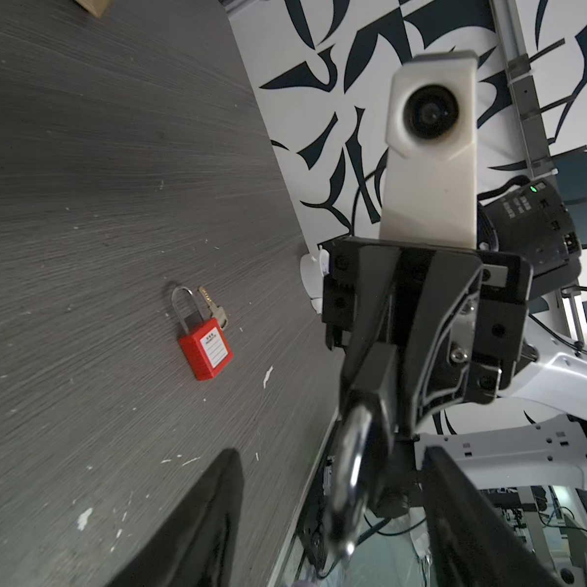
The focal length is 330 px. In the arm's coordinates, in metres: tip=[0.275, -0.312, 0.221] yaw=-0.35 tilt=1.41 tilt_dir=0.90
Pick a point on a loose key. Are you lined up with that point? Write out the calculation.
Loose key: pixel (214, 304)
Spot straight below the gripper: (326, 470)
Error right in the image ≈ 0.108 m (measured parallel to the ground, though from here the point appears left of the landing spot)
Error up in the image ≈ 0.211 m
Image right, in the arm's axes = (cos(yaw), sin(yaw)) = (cos(-0.35), sin(-0.35)) = (0.939, -0.343)
Image up, in the arm's axes = (-sin(yaw), cos(yaw)) = (0.343, 0.939)
Move = error right × image right + error up × image up = 0.108 × (0.939, -0.343) + 0.211 × (0.343, 0.939) = (0.174, 0.161) m
New position = tip + move = (0.275, -0.312) + (0.174, 0.161) = (0.449, -0.151) m
Distance to move = √(0.174² + 0.161²) = 0.237 m
Lined up (within 0.02 m)? 0.237 ≥ 0.02, so no
